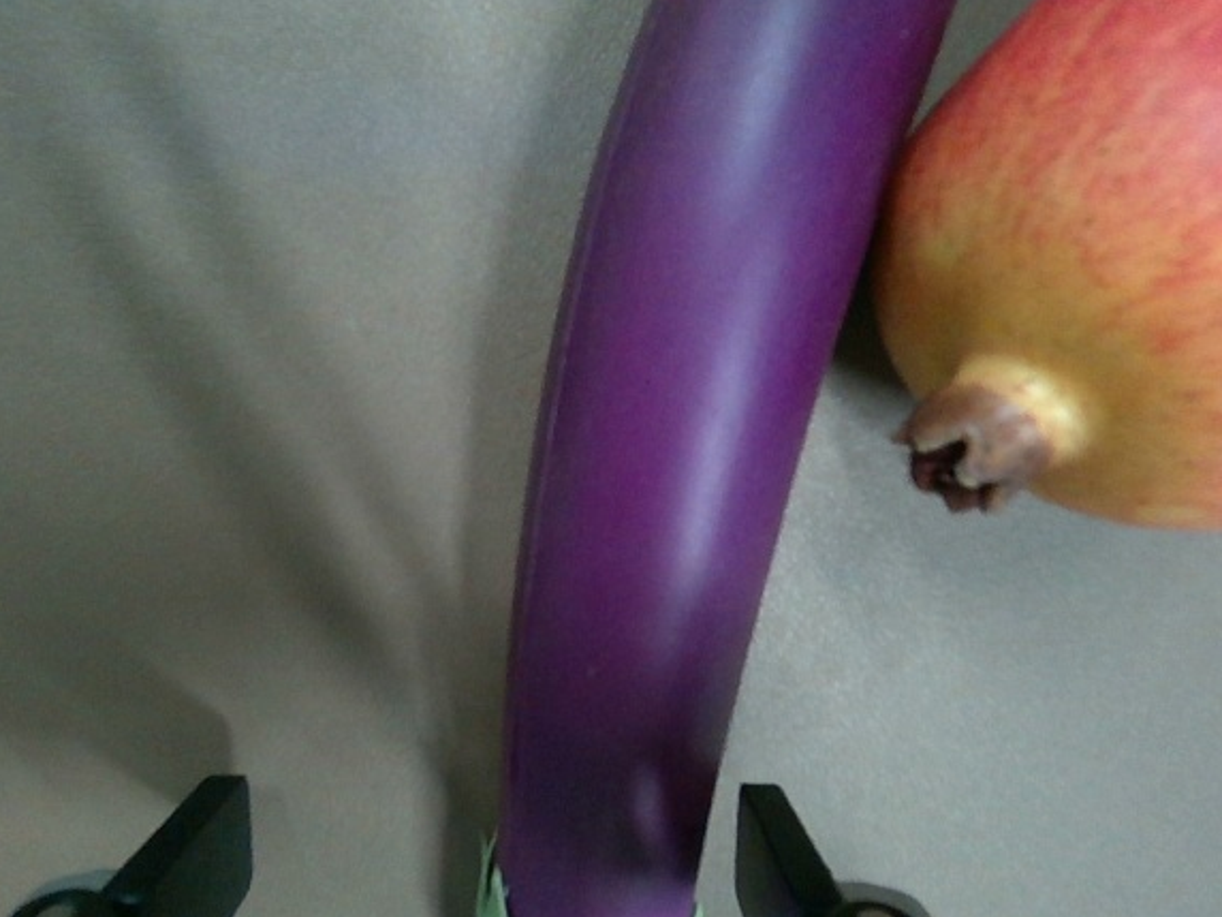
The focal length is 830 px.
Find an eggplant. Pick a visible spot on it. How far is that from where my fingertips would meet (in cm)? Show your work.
Where the fingertips would meet: at (495, 831), depth ~ 16.4 cm
Eggplant: at (691, 533), depth ~ 10.8 cm
Ahead = object depth - fingertip depth = 10.8 - 16.4 = -5.6 cm
Right of the fingertips ~ 2.9 cm
Down from the fingertips ~ -6.0 cm
Total distance = sqrt(ahead**2 + right**2 + down**2) = sqrt((-5.6)**2 + 2.9**2 + (-6.0)**2) = 8.7 cm
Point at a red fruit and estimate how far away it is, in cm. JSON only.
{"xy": [1075, 319], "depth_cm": 9.0}
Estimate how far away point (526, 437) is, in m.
0.140
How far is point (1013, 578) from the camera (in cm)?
15.7
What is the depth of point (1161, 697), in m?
0.167
